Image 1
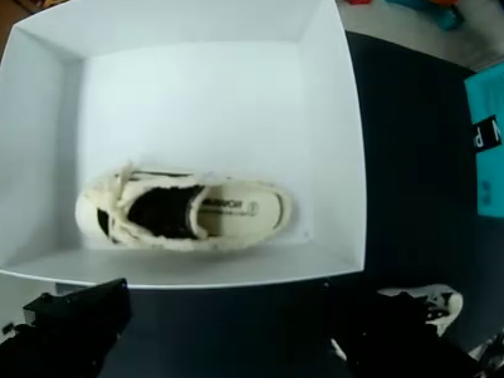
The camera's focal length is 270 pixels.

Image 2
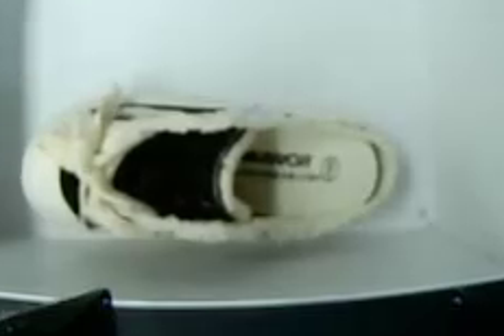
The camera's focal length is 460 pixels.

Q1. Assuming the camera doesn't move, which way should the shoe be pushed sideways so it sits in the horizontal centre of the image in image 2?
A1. right

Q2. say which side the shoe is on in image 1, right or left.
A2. left

